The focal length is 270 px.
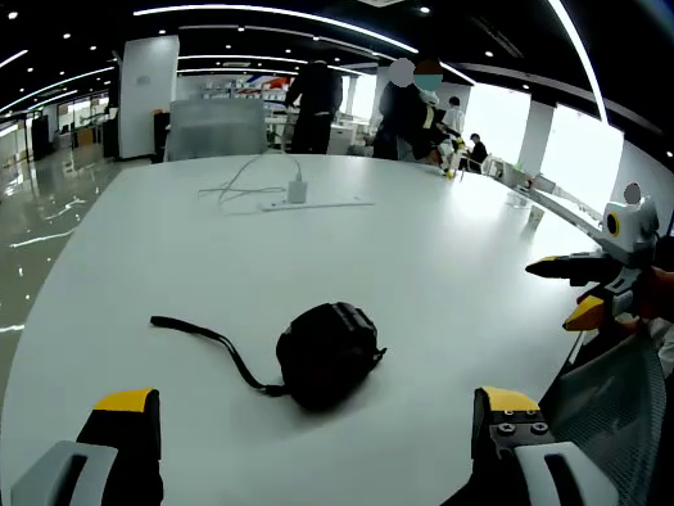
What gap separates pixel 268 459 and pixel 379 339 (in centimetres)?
18.5

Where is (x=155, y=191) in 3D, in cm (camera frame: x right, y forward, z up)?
(-48.6, 60.3, 17.1)

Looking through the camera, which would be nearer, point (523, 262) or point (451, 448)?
point (451, 448)

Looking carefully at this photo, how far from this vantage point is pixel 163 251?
15.17 inches

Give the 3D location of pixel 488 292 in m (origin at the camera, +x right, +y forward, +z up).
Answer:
(0.273, 0.431, -0.067)

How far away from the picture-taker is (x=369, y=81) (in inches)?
219.44

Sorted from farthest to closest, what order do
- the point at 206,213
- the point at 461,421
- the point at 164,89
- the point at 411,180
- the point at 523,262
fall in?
the point at 164,89 > the point at 411,180 > the point at 523,262 > the point at 206,213 > the point at 461,421

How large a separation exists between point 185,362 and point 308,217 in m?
0.40

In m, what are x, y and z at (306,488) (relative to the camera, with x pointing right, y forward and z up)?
(-0.022, 0.151, -0.183)

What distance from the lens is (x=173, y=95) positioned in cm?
394.2

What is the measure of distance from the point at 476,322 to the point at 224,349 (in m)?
0.34

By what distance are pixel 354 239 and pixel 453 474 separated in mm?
421

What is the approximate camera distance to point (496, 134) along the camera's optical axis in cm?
493.2

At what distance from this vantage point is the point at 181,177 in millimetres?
722

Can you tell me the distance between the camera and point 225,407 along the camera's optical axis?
0.657ft

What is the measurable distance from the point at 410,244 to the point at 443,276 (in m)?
0.11

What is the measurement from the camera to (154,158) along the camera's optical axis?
3.96 m

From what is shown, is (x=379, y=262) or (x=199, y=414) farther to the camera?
(x=379, y=262)

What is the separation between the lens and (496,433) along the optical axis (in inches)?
2.54

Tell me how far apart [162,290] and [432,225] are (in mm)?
602

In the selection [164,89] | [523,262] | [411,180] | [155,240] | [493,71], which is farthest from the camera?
[493,71]

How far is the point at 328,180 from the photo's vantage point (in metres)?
0.85

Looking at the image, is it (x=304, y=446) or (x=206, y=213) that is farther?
(x=206, y=213)
